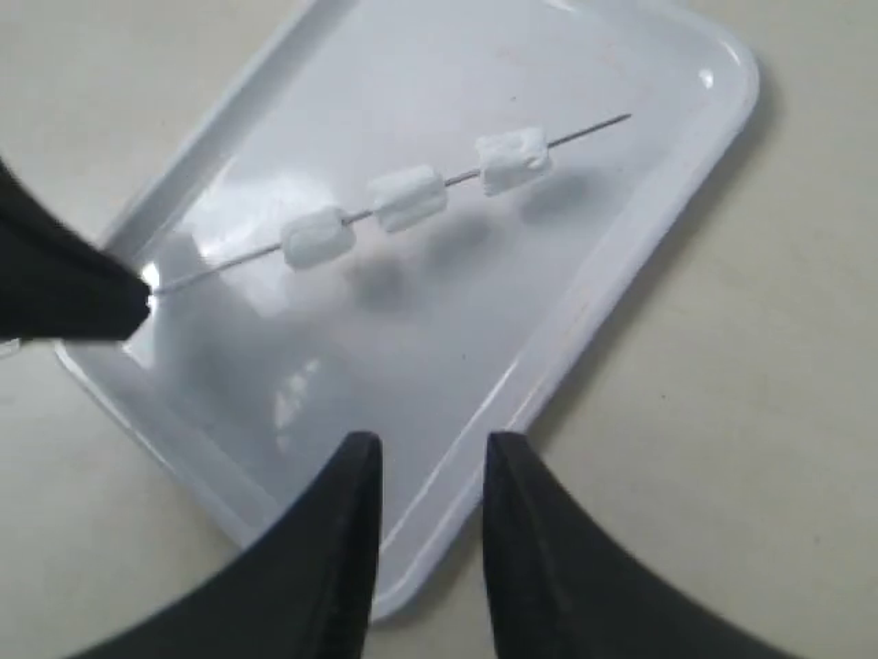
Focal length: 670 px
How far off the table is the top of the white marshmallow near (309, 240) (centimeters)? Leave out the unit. 1.9
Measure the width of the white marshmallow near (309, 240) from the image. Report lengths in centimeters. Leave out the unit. 2.7
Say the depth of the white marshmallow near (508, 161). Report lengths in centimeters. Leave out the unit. 26.0
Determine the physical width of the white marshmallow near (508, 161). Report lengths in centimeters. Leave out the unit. 2.7
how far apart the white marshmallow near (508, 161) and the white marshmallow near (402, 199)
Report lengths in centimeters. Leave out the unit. 4.3
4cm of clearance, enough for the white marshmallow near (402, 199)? yes
